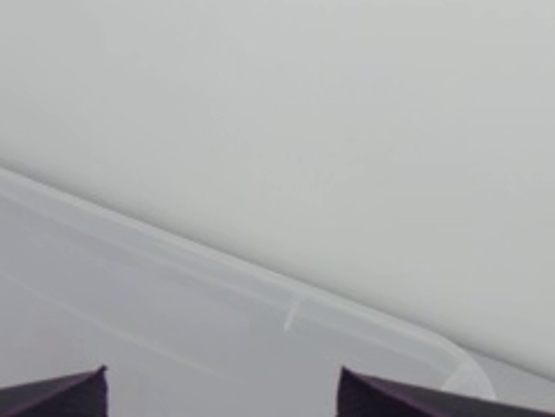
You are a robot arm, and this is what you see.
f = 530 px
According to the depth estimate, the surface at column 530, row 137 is 39.6 cm from the camera.
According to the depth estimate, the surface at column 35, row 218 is 18.4 cm from the camera.
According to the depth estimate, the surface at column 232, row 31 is 43.3 cm from the camera.
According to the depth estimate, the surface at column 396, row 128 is 42.7 cm from the camera.
